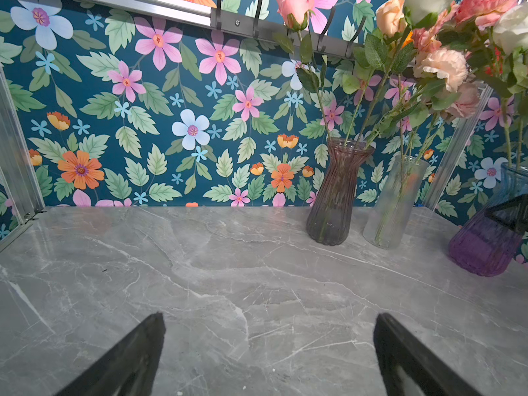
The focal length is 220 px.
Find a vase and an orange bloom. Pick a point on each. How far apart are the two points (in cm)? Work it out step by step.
Vase: at (331, 211), depth ≈ 48.5 cm
Orange bloom: at (80, 168), depth ≈ 51.0 cm
Offset in the image plane ≈ 57.8 cm
Depth offset = 51.0 - 48.5 = 2.5 cm
Straight-line distance = sqrt(offset in the image plane^2 + depth offset^2) = sqrt(57.8^2 + 2.5^2) = 57.9 cm
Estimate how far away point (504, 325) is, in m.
0.385
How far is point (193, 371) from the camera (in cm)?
25.9
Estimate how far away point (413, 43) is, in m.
0.360
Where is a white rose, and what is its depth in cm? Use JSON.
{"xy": [518, 28], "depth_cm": 27.8}
